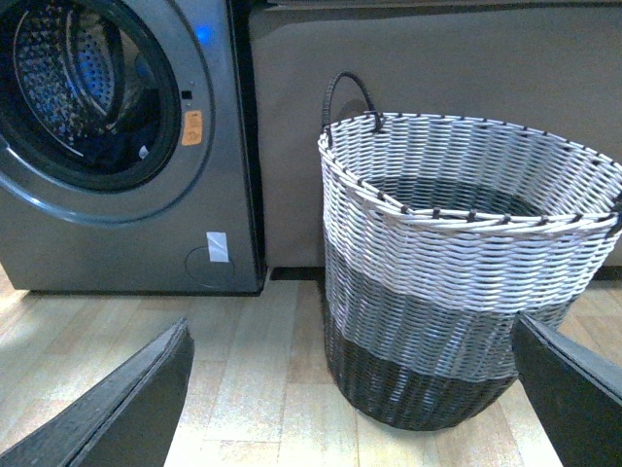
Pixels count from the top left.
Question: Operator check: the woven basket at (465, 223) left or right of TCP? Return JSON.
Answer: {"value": "right"}

